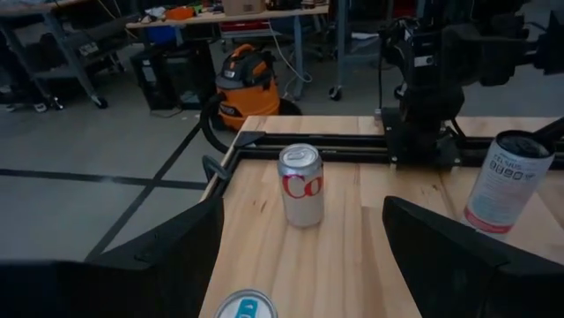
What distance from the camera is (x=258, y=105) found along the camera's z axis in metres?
2.156

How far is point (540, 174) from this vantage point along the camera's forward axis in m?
0.313

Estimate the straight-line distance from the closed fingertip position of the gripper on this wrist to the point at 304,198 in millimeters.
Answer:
304

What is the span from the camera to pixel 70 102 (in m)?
3.398

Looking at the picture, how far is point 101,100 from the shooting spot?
10.334 ft

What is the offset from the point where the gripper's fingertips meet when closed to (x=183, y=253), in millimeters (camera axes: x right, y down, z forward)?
(-35, 4, -38)

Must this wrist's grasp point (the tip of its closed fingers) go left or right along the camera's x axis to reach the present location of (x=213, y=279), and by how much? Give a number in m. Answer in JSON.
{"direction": "left", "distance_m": 0.109}

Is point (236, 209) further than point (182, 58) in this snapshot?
No

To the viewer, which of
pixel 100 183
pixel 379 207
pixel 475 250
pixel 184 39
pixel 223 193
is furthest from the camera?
pixel 184 39

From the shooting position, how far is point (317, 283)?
0.378 meters

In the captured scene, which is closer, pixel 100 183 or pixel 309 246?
pixel 309 246

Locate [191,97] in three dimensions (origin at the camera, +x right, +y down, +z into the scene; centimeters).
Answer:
(-92.1, -64.1, 284.3)

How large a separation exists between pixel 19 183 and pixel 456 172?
2.893 metres

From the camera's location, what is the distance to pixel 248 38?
13.263ft

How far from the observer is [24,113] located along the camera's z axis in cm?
328.0

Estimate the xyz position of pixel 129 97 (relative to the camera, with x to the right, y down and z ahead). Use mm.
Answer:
(-1799, -751, 3315)

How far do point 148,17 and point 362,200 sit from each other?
122.00 inches

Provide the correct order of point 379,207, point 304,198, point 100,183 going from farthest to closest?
point 100,183, point 379,207, point 304,198

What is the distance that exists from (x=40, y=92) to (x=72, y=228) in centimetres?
253.7

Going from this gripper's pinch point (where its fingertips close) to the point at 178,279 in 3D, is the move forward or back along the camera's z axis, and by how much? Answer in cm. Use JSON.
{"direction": "back", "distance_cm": 4.0}

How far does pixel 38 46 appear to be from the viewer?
314.4 centimetres

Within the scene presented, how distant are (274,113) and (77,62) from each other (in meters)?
2.314

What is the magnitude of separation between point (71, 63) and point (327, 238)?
357.2cm

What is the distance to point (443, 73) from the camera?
0.301m

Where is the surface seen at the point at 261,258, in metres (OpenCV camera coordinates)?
(-0.033, 0.141, 0.419)

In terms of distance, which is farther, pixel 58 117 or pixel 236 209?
pixel 58 117

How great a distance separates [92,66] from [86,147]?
1.622 m
